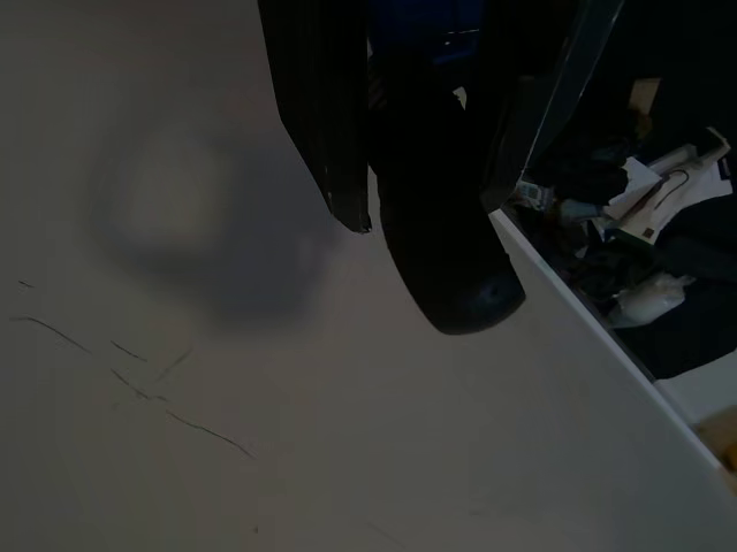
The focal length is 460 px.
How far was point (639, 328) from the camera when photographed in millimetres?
815

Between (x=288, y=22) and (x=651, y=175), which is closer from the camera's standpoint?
(x=288, y=22)

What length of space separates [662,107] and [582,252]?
23.0cm

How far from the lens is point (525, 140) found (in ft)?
0.245

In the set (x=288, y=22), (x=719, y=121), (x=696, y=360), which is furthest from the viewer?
(x=696, y=360)

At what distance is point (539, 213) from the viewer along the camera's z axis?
0.708m

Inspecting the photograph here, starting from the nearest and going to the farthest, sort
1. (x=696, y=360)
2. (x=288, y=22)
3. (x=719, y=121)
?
(x=288, y=22), (x=719, y=121), (x=696, y=360)

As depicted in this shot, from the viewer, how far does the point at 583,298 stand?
2.497 ft

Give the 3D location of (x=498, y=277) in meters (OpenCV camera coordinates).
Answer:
(0.021, -0.001, 0.071)

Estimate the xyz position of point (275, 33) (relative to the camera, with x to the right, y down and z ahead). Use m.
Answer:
(-0.013, -0.036, 0.064)

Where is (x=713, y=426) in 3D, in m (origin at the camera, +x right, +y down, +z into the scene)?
(0.715, 0.292, 0.920)

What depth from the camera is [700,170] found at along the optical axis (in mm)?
642

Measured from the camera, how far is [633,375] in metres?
0.793

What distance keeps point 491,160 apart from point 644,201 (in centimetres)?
72.7

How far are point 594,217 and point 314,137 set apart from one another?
0.737m

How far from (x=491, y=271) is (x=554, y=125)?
1.03 inches

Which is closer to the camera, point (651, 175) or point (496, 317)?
point (496, 317)

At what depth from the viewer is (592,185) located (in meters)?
0.655

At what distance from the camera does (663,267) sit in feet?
2.407

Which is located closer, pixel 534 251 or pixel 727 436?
pixel 534 251

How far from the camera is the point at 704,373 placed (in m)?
0.858

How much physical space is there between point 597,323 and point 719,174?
27.9 cm
